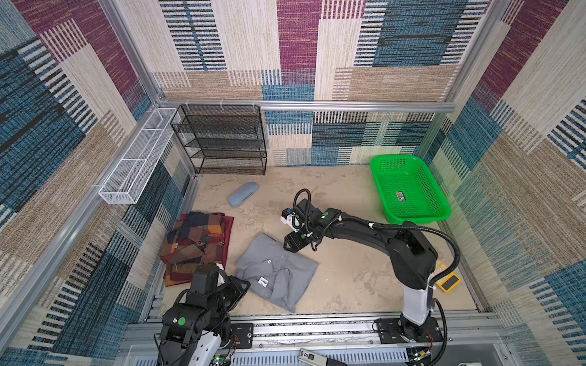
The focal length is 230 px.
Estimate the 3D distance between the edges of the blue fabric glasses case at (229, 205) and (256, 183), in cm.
17.6
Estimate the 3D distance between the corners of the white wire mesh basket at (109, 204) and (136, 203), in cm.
7.3
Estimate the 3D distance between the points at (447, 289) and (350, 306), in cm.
35.5
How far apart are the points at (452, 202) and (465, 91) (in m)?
0.445
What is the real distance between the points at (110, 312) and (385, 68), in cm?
124.1
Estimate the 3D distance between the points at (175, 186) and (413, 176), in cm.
115.8
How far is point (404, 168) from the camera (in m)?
1.190
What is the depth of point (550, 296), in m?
0.613
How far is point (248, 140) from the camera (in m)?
1.136
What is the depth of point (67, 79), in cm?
58.1
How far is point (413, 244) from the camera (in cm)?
55.3
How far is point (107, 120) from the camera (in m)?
0.707
